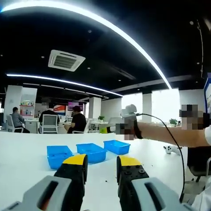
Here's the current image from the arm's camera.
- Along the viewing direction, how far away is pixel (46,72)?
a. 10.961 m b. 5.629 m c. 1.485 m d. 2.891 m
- d
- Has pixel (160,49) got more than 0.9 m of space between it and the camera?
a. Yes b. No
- a
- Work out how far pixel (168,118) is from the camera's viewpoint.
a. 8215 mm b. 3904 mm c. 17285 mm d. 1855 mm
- b
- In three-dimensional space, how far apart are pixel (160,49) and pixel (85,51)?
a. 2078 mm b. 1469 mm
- a
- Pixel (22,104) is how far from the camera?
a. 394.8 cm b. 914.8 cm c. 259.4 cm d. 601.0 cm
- c
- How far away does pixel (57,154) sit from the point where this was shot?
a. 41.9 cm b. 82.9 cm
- a
